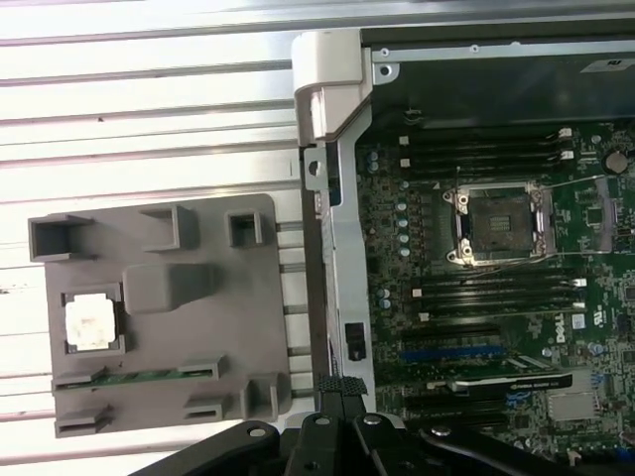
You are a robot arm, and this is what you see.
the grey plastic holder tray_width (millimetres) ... 217
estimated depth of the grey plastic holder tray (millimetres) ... 281
